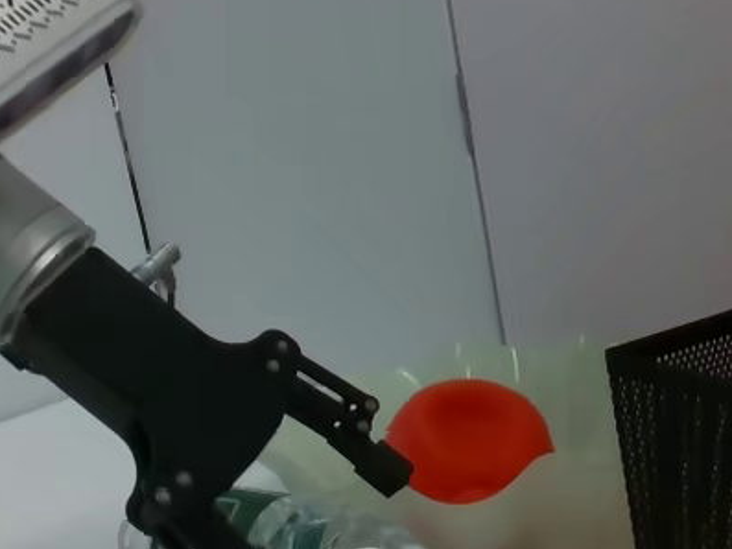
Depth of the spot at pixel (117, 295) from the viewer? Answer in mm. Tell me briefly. Depth: 371 millimeters.
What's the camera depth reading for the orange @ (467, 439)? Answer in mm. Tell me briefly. Depth: 512 millimeters.
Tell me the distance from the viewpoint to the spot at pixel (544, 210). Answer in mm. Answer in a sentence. The spot at pixel (544, 210) sits about 624 millimeters away.
